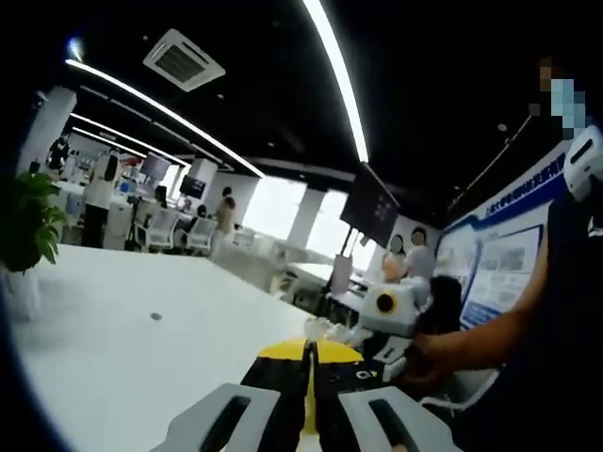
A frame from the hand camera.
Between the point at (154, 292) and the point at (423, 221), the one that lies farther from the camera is the point at (423, 221).
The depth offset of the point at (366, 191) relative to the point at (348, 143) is -2.08 m.
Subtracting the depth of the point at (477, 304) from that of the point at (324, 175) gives 2.98 m.
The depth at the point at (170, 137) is 4.05 m.
